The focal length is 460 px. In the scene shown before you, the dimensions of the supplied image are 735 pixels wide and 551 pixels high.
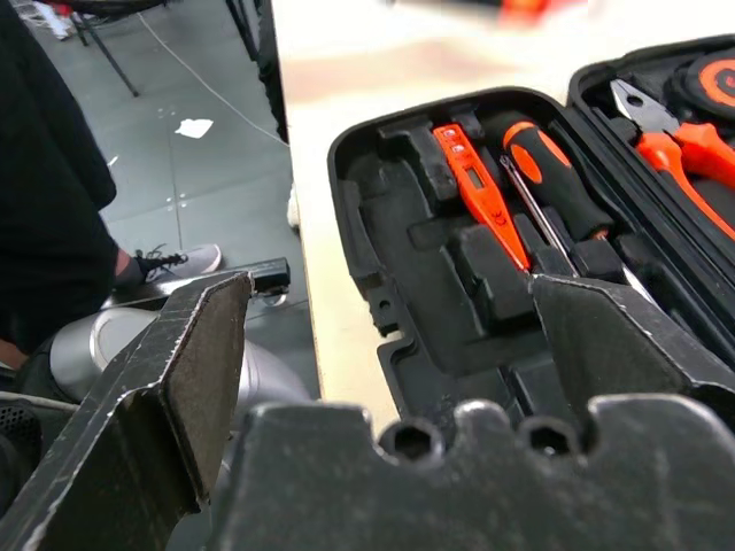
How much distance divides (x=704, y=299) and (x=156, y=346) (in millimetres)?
210

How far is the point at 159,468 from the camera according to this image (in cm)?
6.0

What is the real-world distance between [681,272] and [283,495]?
0.696 feet

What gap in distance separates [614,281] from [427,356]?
0.281 feet

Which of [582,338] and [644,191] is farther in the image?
[644,191]

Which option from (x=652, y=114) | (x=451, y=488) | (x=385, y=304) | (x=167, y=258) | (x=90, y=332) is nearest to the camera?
(x=451, y=488)

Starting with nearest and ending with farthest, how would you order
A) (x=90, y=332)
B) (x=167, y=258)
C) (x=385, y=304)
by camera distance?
(x=385, y=304) → (x=90, y=332) → (x=167, y=258)

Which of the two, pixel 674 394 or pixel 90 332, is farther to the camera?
pixel 90 332

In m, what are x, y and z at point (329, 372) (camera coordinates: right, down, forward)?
(-0.016, 0.046, 0.210)

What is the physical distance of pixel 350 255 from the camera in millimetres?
212

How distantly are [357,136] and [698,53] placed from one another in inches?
8.28

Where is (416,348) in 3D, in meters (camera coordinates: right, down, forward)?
(0.022, 0.031, 0.190)

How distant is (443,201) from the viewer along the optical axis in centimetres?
24.3

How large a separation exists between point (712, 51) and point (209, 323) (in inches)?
13.25

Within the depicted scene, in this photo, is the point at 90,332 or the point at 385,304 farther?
the point at 90,332

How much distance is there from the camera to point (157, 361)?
0.061 meters

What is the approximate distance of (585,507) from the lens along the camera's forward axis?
4.1 cm

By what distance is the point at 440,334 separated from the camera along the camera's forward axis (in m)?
0.208

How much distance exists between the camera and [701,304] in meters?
0.187

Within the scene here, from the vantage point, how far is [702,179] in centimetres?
22.9

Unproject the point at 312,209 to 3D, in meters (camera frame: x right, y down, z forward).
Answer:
(-0.029, -0.037, 0.266)

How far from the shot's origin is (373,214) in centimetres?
25.1

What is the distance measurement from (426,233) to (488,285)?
0.167 ft
